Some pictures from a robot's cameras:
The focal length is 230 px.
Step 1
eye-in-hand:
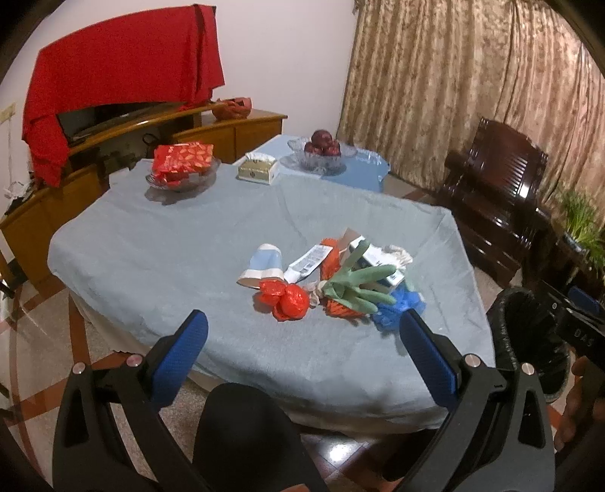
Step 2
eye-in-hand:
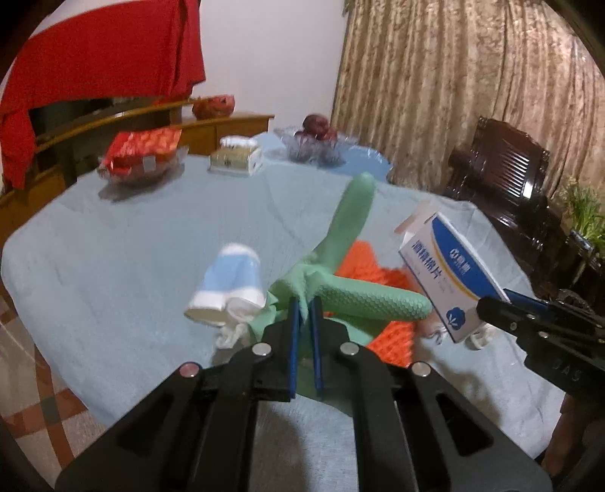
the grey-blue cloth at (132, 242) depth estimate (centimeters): 29.6
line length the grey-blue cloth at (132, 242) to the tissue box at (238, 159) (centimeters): 32.7
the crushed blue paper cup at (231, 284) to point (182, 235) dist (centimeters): 17.9
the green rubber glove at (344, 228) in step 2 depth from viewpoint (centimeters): 12.7
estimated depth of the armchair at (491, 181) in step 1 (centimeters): 142.3
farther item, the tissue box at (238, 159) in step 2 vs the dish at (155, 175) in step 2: tissue box
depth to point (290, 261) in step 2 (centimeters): 30.5
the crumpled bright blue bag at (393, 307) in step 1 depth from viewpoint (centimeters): 34.6
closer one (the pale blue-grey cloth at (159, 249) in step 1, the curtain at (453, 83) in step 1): pale blue-grey cloth
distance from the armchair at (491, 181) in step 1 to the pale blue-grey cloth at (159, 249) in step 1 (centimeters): 220.8
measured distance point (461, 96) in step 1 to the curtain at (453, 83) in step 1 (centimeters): 15.4
